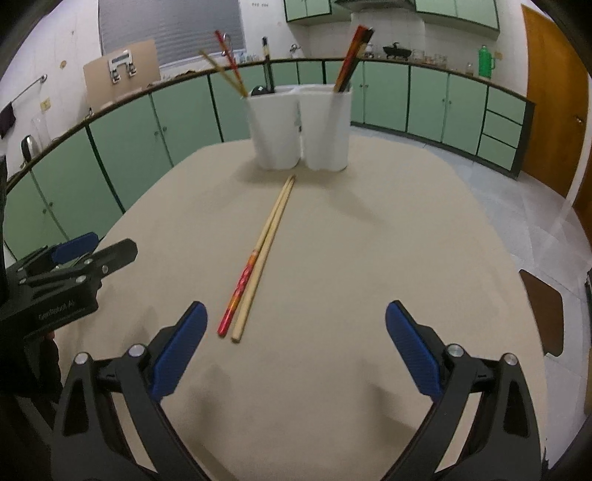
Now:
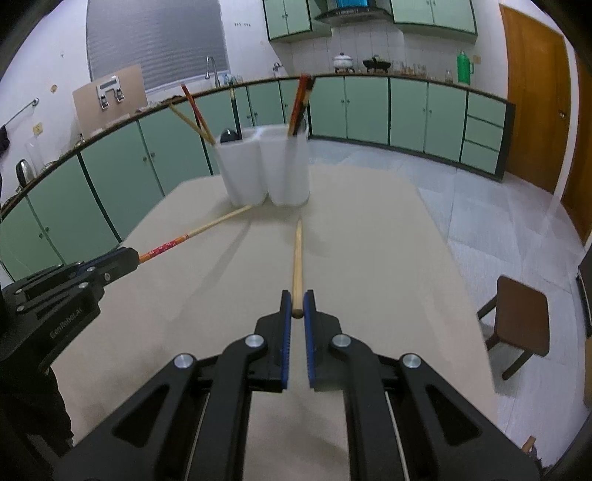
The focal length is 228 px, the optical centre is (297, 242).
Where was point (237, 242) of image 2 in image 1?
[269, 206]
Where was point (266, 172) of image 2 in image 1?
[304, 132]
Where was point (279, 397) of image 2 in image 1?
[337, 396]
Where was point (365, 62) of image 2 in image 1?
[385, 48]
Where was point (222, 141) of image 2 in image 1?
[255, 94]
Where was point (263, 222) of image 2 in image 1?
[298, 186]
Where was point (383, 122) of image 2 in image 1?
[401, 109]
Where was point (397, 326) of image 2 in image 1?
[462, 306]
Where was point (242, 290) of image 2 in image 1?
[280, 260]
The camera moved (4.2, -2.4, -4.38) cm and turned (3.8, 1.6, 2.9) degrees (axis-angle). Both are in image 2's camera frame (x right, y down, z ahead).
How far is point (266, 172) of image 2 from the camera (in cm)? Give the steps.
In image 1: (304, 132)
Lens distortion: too large to triangulate
Depth ≈ 34.2 cm
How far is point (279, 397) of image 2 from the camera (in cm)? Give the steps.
In image 1: (337, 396)
Lens distortion: too large to triangulate
Depth ≈ 15.7 cm
